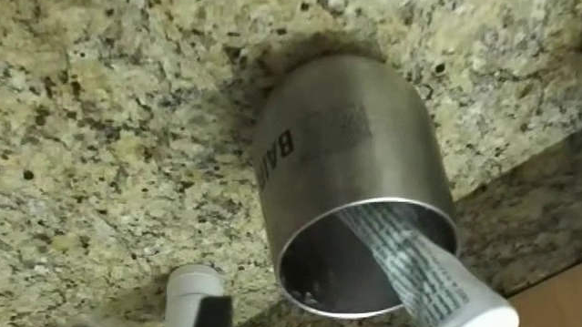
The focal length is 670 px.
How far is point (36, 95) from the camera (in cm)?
32.8
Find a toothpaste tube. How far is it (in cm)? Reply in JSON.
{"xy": [442, 298], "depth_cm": 26.6}
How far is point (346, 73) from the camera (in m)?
0.301
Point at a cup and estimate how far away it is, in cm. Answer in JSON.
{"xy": [351, 144], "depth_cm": 27.9}
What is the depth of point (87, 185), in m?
0.377
